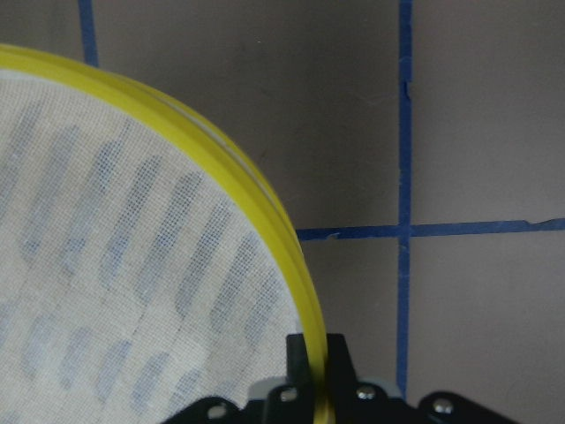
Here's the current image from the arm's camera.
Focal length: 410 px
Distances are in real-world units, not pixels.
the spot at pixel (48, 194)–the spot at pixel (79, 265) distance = 2.9 centimetres
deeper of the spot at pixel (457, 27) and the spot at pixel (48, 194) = the spot at pixel (457, 27)
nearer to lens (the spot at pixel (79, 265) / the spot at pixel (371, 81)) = the spot at pixel (79, 265)
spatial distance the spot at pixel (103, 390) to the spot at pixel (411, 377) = 28.3 centimetres
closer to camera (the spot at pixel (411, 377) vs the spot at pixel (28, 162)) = the spot at pixel (28, 162)
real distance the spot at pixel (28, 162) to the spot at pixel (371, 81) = 24.4 centimetres
